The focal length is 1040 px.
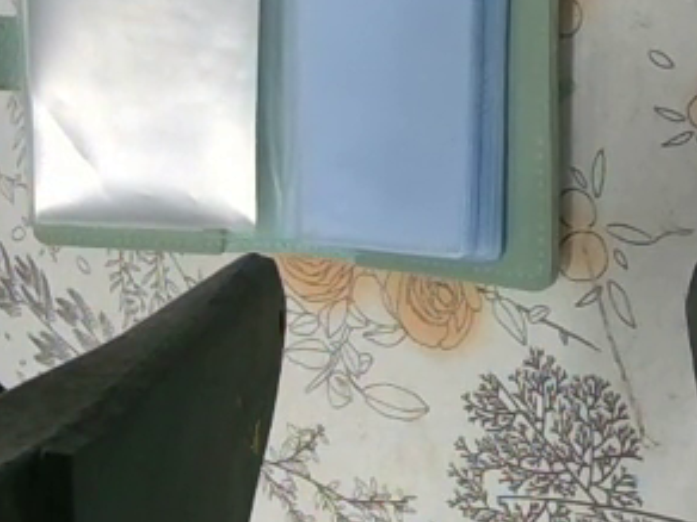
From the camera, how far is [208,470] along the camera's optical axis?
0.380 ft

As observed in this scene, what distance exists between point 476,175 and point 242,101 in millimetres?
75

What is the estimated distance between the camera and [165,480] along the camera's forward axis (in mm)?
102

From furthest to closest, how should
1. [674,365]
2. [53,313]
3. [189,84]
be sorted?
[53,313], [189,84], [674,365]

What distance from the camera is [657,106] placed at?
0.658 feet

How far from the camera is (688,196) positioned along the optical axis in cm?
19.9

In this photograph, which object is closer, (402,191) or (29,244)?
(402,191)

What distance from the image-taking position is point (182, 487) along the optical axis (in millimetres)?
107

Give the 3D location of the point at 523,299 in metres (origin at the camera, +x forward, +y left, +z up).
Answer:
(0.229, -0.039, -0.008)

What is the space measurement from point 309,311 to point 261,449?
0.138m

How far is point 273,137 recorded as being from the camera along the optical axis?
0.265 metres

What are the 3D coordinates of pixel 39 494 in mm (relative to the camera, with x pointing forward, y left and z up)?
(77, 21, -16)

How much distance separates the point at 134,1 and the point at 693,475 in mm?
174

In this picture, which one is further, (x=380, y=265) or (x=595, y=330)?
(x=380, y=265)

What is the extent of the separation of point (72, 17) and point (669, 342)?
168 mm

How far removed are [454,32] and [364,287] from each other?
7.3cm

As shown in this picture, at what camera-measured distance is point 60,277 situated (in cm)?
35.7

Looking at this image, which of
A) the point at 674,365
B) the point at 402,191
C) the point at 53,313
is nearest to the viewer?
the point at 674,365

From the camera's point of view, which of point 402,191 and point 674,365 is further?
point 402,191

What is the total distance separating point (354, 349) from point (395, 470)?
31mm

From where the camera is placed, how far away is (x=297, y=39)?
25.5 centimetres

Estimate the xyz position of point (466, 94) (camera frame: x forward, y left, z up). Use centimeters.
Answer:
(21.9, -2.6, 3.6)

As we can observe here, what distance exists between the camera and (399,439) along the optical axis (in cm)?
26.0
